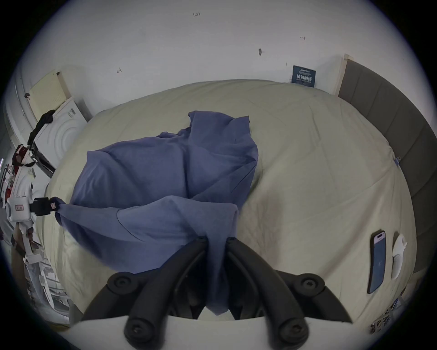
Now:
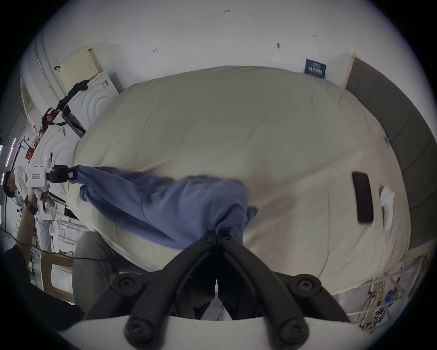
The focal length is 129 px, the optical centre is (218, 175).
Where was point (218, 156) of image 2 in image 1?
hidden
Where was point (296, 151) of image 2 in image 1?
[306, 245]
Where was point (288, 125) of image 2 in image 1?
[295, 189]
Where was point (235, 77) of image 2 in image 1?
[208, 98]
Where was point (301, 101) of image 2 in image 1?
[304, 130]
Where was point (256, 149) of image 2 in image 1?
hidden
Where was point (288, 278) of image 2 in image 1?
on the gripper
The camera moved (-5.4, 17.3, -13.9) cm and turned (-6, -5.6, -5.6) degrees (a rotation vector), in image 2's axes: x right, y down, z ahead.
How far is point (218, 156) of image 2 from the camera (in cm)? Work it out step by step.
In image 1: hidden, so can't triangulate
Depth by eye ≈ 31.9 cm
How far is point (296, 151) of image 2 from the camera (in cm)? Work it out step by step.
In image 1: (306, 245)
Lens distortion: too large to triangulate
Depth by eye ≈ 29.4 cm
